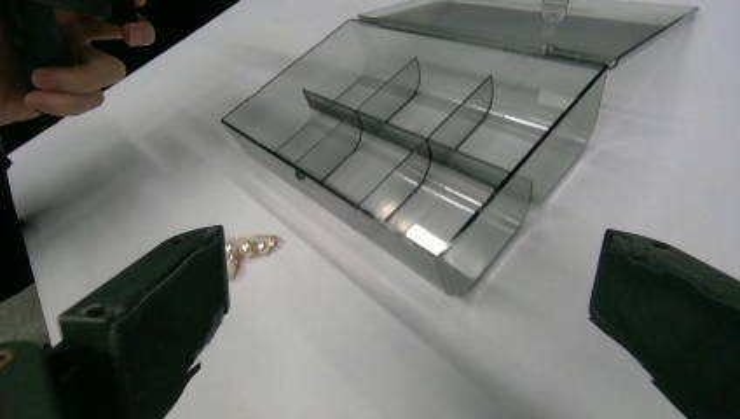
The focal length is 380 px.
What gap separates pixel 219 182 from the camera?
0.284 m

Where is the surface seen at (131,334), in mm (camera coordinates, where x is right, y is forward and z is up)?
(-33, 53, -18)

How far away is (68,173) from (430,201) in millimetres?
373

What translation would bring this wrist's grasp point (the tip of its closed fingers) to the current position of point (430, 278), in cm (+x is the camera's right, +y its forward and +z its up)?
(1.8, 5.4, -2.4)

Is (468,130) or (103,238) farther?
(103,238)

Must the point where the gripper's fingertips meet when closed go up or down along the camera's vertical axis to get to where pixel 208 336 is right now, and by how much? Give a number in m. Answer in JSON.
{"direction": "down", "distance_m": 0.019}

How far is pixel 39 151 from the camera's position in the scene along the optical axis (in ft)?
1.419

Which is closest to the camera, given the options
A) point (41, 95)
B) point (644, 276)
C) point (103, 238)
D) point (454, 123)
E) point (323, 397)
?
point (644, 276)

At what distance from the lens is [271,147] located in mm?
276

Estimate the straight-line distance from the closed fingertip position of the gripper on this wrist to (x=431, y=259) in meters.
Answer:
0.032

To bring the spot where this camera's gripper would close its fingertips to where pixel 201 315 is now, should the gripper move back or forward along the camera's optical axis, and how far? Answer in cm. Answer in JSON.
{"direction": "back", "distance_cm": 3.9}

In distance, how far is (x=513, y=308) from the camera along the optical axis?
6.35 inches

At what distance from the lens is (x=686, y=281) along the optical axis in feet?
0.211

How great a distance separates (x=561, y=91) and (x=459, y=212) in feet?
0.262

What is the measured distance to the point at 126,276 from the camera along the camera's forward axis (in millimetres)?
61

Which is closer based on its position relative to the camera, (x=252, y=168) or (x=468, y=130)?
(x=468, y=130)

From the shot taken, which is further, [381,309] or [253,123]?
[253,123]

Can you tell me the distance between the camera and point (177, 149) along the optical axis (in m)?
0.334

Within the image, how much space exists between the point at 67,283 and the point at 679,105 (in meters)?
0.399

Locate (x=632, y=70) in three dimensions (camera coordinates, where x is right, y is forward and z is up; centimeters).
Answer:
(15.6, 22.3, 8.2)

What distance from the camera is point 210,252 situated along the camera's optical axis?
0.242ft

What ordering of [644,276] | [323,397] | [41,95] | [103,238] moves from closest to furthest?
1. [644,276]
2. [323,397]
3. [41,95]
4. [103,238]

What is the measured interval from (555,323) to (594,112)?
0.338 feet

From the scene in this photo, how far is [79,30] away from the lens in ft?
0.815

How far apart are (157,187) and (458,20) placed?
0.284 m

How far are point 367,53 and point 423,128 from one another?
91mm

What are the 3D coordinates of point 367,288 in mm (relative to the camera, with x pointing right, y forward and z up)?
(-1, 189, -40)
